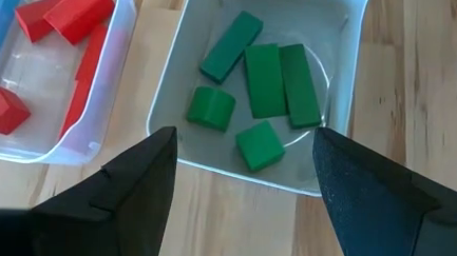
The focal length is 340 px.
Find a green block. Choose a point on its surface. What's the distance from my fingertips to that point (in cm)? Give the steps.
Where the fingertips would meet: pixel (251, 144), depth: about 11.0 cm
Green block: pixel (244, 30), depth: about 32.6 cm
Forward = object depth - fingertip depth = 32.6 - 11.0 = 21.6 cm
Right of the fingertips: about 1.3 cm
Down from the fingertips: about -7.2 cm
Total distance = sqrt(forward^2 + right^2 + down^2) = sqrt(21.6^2 + 1.3^2 + (-7.2)^2) = 22.8 cm
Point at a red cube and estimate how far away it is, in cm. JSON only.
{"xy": [0, 109], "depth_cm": 29.8}
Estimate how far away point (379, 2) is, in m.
0.34
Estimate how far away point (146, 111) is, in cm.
32.5
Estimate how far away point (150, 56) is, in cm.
34.5
